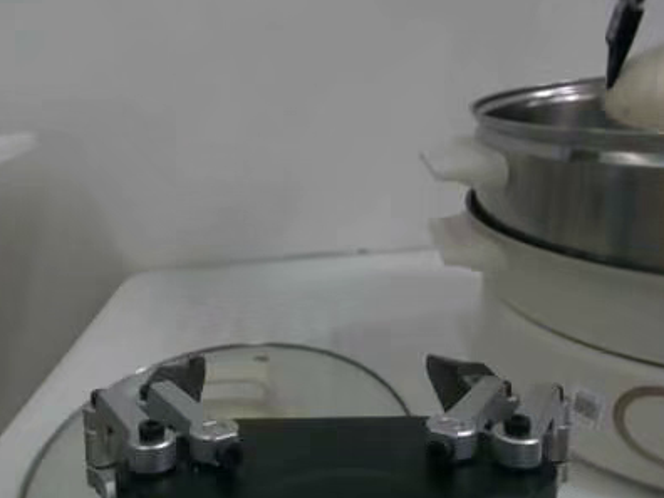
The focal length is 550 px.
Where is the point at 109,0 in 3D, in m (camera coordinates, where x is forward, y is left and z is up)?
(0.630, 0.266, 0.296)

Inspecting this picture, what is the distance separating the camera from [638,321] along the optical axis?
1.023ft

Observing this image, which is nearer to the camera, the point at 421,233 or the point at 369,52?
the point at 369,52

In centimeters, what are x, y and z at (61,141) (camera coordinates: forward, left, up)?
(68.9, 35.4, 14.0)

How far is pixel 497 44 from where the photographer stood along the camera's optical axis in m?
0.667

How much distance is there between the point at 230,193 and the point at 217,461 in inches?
23.41

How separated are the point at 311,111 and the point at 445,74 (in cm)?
16.9

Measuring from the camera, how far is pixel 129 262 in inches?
29.71

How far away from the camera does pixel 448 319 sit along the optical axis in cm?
57.3

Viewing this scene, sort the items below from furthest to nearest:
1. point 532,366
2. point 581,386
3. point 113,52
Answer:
point 113,52, point 532,366, point 581,386

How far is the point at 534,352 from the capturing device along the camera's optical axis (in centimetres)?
37.3

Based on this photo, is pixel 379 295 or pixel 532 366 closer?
pixel 532 366

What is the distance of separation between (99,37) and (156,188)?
19.8cm

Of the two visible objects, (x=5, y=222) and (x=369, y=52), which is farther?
(x=5, y=222)

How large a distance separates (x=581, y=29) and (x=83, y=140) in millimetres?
628

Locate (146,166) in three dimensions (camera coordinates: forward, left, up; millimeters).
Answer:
(706, 244, 108)

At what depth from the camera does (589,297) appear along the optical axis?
12.80 inches

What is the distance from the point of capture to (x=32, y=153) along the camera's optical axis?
69.2cm

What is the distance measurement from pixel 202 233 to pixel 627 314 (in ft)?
1.804

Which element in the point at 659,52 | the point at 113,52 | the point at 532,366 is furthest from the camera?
the point at 113,52

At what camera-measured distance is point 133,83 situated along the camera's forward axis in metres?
0.666

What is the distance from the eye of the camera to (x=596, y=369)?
338 mm

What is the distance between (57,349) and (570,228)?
2.452 ft
